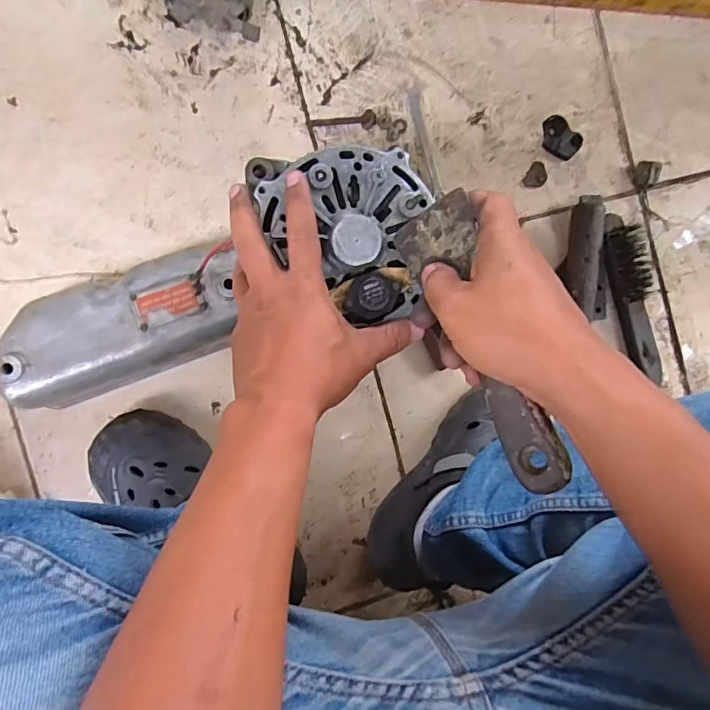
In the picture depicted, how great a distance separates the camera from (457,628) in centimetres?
33.0

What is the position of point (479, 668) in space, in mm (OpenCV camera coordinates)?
(74, 188, 286)

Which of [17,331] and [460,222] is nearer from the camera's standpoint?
[460,222]

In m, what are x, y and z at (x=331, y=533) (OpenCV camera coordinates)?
(-0.029, 0.218, 0.585)

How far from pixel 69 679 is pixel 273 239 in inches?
10.21

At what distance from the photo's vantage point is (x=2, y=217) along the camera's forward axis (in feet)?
1.714

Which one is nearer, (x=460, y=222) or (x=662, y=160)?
(x=460, y=222)

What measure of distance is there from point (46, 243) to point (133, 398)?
7.69 inches

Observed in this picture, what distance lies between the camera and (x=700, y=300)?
2.115 ft

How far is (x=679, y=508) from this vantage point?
206 millimetres

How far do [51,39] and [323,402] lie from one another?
53.7 centimetres

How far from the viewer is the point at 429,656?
301 millimetres

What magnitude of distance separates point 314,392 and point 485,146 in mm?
468

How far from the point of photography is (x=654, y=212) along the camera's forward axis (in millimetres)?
629

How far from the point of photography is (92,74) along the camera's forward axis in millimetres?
527

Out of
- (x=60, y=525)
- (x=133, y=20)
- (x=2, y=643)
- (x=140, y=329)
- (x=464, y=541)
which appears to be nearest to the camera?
(x=2, y=643)

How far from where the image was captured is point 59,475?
53.9 cm

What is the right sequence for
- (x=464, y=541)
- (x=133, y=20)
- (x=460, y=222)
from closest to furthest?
(x=460, y=222) → (x=464, y=541) → (x=133, y=20)

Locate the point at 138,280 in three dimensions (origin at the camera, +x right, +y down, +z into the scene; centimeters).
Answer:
(-21.7, -7.5, 47.8)

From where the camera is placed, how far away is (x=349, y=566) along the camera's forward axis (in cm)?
58.7

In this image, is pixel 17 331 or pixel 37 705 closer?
pixel 37 705

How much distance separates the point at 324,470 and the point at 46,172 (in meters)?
0.462

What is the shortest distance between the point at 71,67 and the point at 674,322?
798 mm
